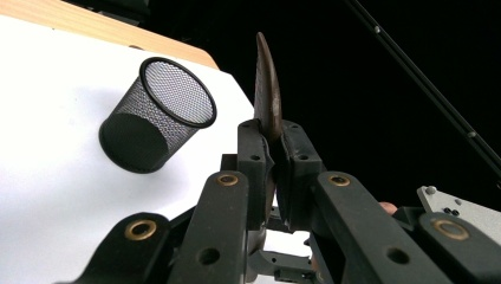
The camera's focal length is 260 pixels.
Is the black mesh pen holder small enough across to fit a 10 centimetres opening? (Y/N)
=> Y
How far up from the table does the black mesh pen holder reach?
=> I'd say 9.8 centimetres.
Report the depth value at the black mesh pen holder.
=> It's 31.5 centimetres away.
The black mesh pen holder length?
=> Approximately 12.7 centimetres.
